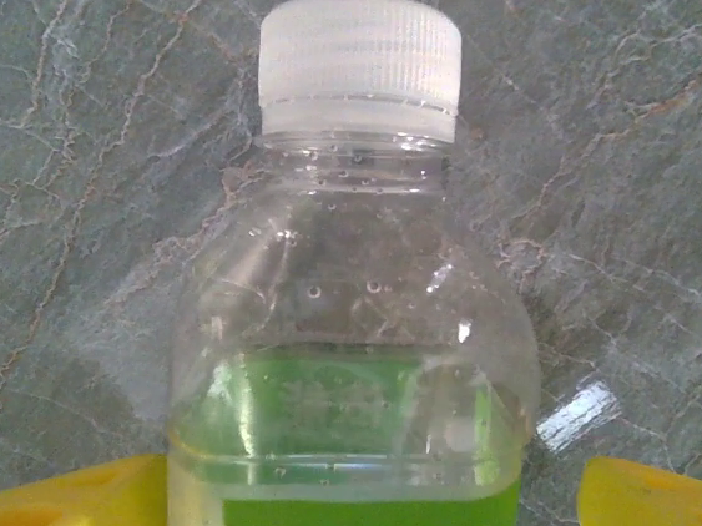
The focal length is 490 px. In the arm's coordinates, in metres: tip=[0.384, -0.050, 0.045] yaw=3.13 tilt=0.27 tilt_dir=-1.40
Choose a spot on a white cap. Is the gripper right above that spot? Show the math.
White cap: at (348, 65)
Going straight down, the gripper lands at: (378, 478)
Error right in the picture ~ -0.006 m
Error up in the picture ~ 0.074 m
Picture right, in the arm's axes = (cos(yaw), sin(yaw)) = (cos(3.13), sin(3.13)) = (-1.000, 0.012)
Picture up, in the arm's axes = (-sin(yaw), cos(yaw)) = (-0.012, -1.000)
Move = error right * picture right + error up * picture up = -0.006 * (-1.000, 0.012) + 0.074 * (-0.012, -1.000) = (0.005, -0.074) m
Target = tip + move = (0.384, -0.050) + (0.005, -0.074) = (0.389, -0.124) m
Length of the move = sqrt(0.005**2 + (-0.074)**2) = 0.074 m
Lined up (within 0.02 m)? 0.074 >= 0.02, so no
